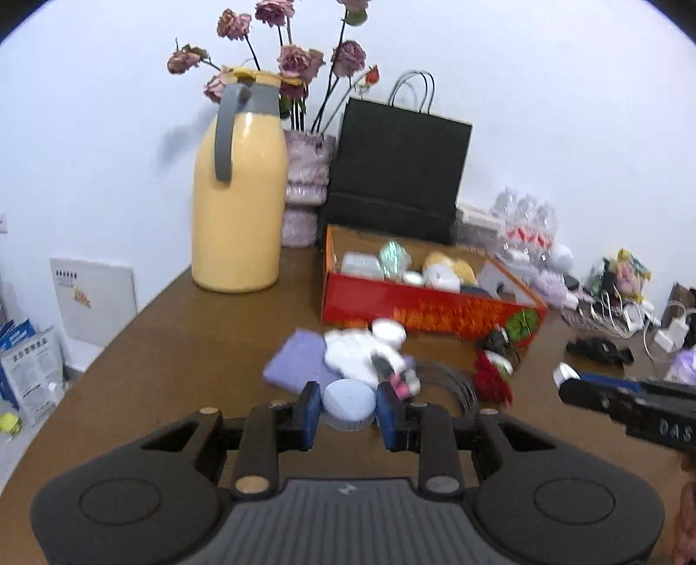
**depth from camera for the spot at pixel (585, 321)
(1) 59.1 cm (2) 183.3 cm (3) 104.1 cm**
1

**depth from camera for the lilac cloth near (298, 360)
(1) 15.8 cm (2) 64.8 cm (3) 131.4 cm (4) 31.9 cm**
4

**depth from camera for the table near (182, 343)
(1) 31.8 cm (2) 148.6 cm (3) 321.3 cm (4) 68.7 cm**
1

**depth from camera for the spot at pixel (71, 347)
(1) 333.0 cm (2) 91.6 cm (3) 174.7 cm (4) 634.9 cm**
2

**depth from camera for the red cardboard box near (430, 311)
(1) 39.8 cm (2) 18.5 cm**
1

